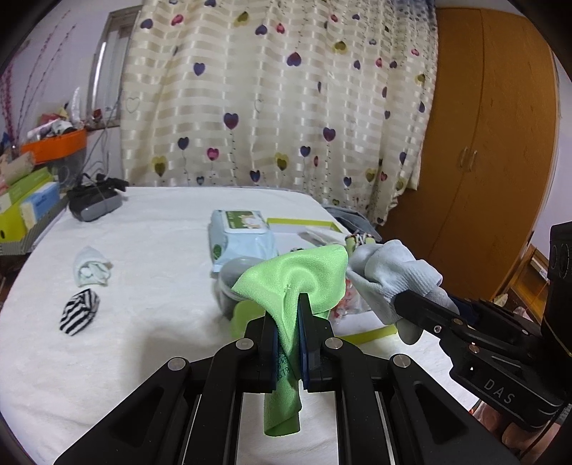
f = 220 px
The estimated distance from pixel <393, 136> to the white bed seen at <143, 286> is 1.105 meters.
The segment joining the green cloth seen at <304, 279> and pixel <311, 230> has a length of 0.318 meters.
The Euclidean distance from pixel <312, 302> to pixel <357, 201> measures 1.061 meters.
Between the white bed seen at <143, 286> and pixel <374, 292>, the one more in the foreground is pixel <374, 292>.
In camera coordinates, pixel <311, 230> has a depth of 0.441 meters.
